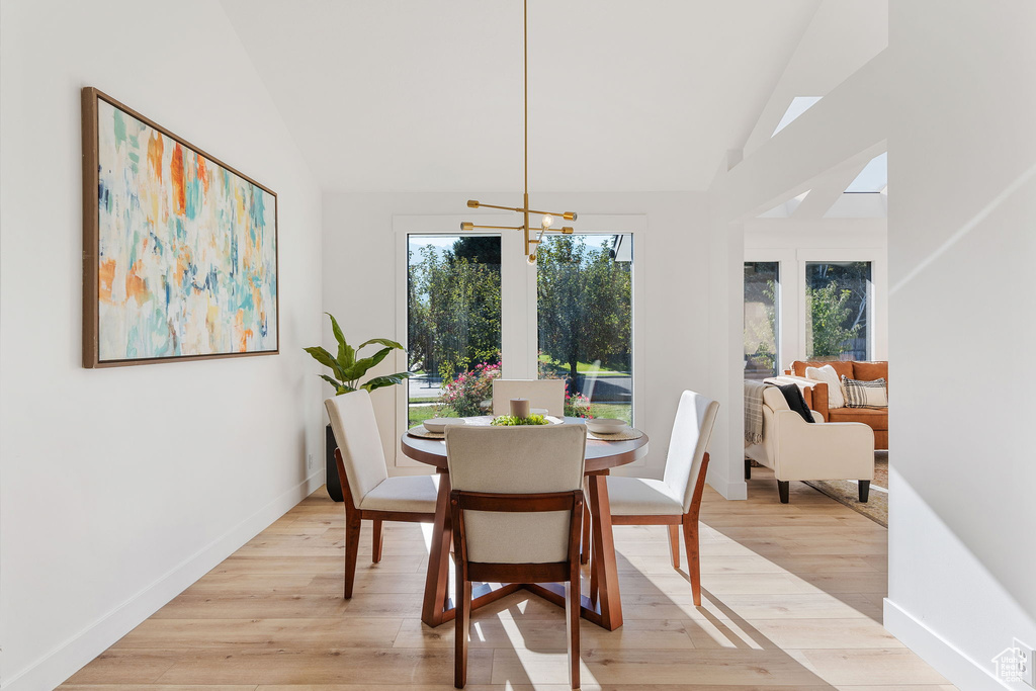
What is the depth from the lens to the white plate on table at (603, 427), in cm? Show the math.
Edges: (585, 424), (626, 426)
Actual span across the view: about 19.7 cm
Span in the image = sqrt((626 - 585)^2 + (426 - 424)^2) = 41 px
Focal length: about 600 px
Depth = focal length * actual span / span in the image = 600 * 19.7 / 41 = 288.3 cm
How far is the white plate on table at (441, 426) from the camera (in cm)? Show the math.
Edges: (422, 425), (465, 422)
Actual span across the view: about 20.9 cm
Span in the image = sqrt((465 - 422)^2 + (425 - 422)^2) = 43 px
Depth = focal length * actual span / span in the image = 600 * 20.9 / 43 = 291.6 cm
